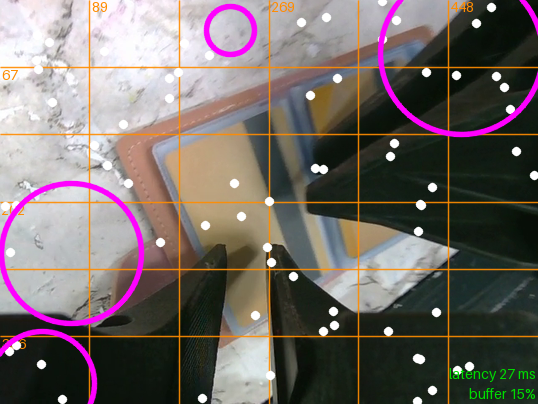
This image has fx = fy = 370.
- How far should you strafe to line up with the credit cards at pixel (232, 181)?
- Left by 0.6 cm
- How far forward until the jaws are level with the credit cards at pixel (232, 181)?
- About 2.3 cm
